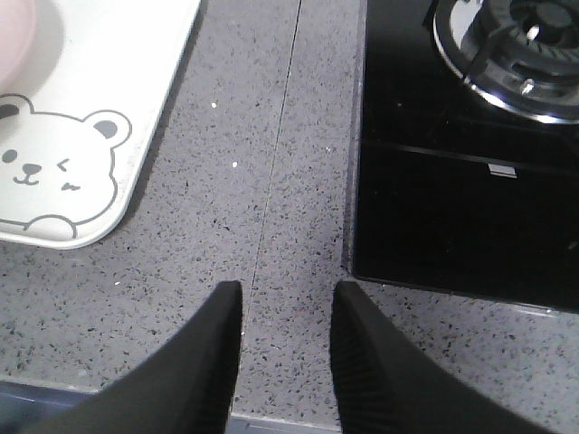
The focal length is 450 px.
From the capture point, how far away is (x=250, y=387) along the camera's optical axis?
0.245 m

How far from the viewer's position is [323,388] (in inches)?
9.81

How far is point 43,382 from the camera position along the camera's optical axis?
9.25 inches

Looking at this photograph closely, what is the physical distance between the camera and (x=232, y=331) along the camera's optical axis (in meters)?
0.097

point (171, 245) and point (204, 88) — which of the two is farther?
point (204, 88)

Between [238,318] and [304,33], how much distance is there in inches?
13.27

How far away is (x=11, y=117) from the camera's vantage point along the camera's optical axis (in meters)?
0.311

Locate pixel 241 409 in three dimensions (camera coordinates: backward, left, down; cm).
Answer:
(-23.9, 2.8, 11.0)

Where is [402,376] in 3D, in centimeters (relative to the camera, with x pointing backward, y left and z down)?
(-7.5, -1.8, 2.9)

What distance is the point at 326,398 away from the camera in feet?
0.810

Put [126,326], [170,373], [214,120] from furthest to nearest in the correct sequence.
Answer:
[214,120], [126,326], [170,373]

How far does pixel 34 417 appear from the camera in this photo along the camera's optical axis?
0.234 m

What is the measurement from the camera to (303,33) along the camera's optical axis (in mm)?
392

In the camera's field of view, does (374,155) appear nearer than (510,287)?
No

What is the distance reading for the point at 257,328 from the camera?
0.858 ft

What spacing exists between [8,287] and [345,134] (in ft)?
0.795

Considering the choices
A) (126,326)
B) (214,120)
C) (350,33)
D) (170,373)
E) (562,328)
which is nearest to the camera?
(170,373)

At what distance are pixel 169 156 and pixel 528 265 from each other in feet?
0.827

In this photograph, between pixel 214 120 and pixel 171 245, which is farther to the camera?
pixel 214 120

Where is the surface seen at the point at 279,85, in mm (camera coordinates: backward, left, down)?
(-358, 11, -95)

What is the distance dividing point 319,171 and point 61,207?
0.564ft

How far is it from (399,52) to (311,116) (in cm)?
10.6

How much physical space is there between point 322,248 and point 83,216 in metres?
0.153
